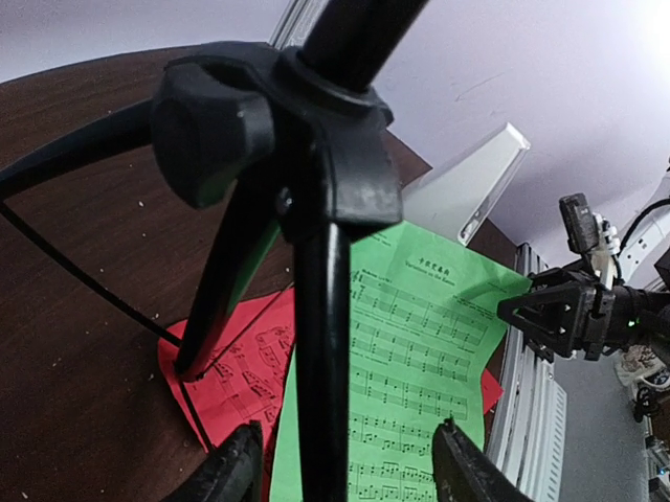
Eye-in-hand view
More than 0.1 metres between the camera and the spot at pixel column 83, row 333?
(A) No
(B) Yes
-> (B)
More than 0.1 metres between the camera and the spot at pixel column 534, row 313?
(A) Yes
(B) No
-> (A)
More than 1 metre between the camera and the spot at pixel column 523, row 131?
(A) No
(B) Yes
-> (A)
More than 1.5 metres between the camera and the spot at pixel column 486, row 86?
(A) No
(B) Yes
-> (A)
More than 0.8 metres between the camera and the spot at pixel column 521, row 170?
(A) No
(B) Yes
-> (A)
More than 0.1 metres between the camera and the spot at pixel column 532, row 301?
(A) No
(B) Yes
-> (B)
